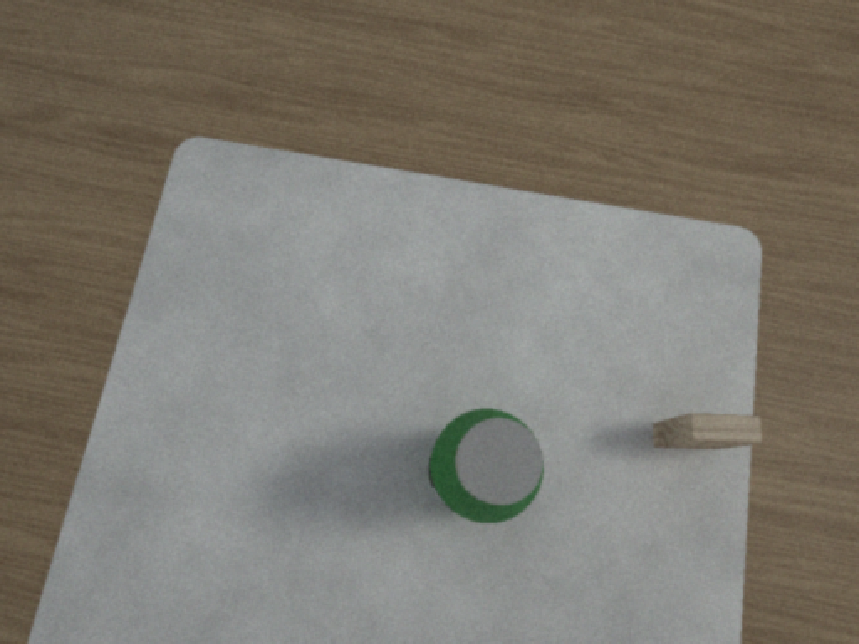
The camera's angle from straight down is 14 deg.
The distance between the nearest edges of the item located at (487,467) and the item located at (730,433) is 8.3 cm.
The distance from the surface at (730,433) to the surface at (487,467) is 16.0 cm.
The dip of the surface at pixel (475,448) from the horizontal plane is 0 deg.
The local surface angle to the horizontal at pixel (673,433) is 90 deg.
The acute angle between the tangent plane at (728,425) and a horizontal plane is 1 deg.
